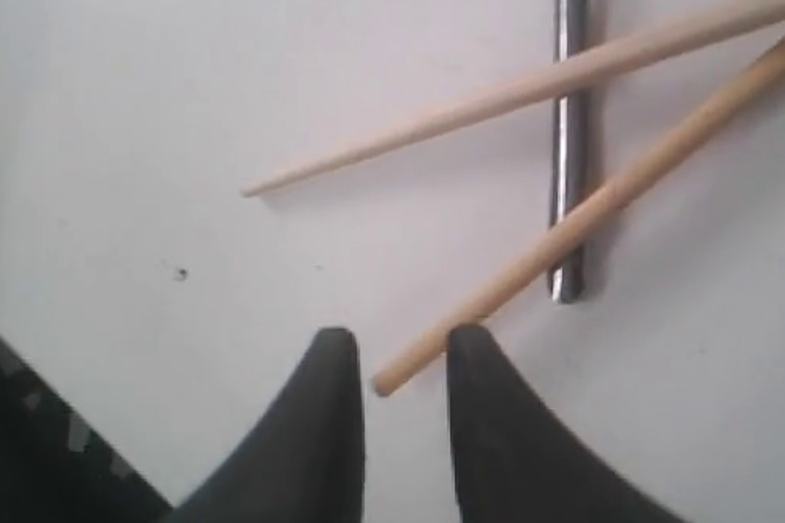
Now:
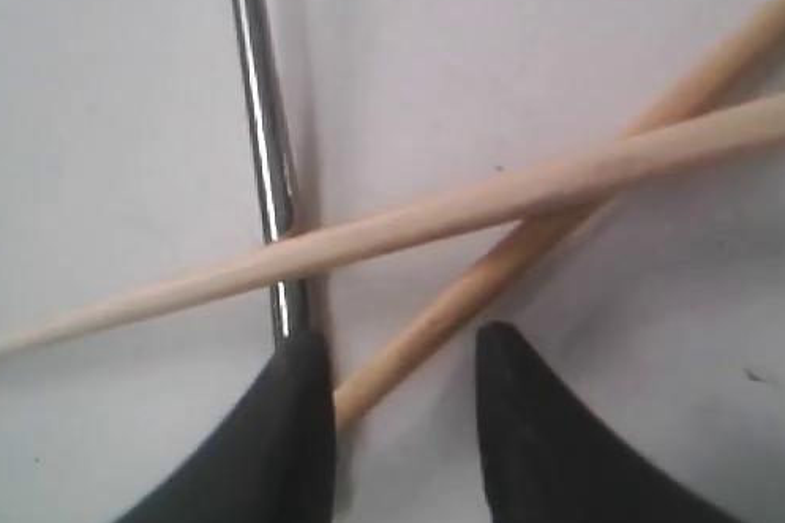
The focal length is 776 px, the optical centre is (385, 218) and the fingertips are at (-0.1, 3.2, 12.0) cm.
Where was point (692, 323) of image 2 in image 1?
out of view
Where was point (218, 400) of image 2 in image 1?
[476, 223]
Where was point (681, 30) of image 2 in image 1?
out of view
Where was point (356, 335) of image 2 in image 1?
[624, 143]
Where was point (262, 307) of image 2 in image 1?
[545, 122]
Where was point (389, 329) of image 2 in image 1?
[655, 134]
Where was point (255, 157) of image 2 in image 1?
out of view
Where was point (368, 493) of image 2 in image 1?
[621, 280]
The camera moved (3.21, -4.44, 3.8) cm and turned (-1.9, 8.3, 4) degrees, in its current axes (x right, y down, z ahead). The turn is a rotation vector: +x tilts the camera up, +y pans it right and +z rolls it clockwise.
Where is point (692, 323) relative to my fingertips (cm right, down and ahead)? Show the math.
In image 1: out of view, so can't triangulate
Depth by eye: about 12.5 cm
Right of the camera = (x - centre x) * depth / focal length = (692 - 385) * 12.5 / 776 = 4.9 cm
Down from the camera = (y - centre y) * depth / focal length = (323 - 218) * 12.5 / 776 = 1.7 cm
Offset = (right, down, depth) - fingertips = (4.9, 1.7, 12.5) - (-0.1, 3.2, 12.0) = (5.0, -1.5, 0.5) cm
Between the fingers? maybe
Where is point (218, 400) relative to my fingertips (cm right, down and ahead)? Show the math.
In image 1: (476, 223)
Lens distortion: small
Corrected for the turn = (476, 223) rotated by (1.9, -8.3, -4) degrees = (362, 195)
Shift in y = 195 - 400 = -205 px
Pixels from centre = 195 - 218 = -23 px
Depth = (focal length * move down - pixels from centre * move ahead) / shift = (776 * (-4.44) - (-23) * 3.8) / (-205) = (-3445.44 - (-87.4)) / (-205) = -3358.04 / (-205) = 16.4 cm
Right of the camera = (x - centre x) * depth / focal length = (218 - 385) * 16.4 / 776 = -3.5 cm
Down from the camera = (y - centre y) * depth / focal length = (400 - 218) * 16.4 / 776 = 3.8 cm
Offset = (right, down, depth) - fingertips = (-3.5, 3.8, 16.4) - (-0.1, 3.2, 12.0) = (-3.4, 0.6, 4.4) cm
Between the fingers? no
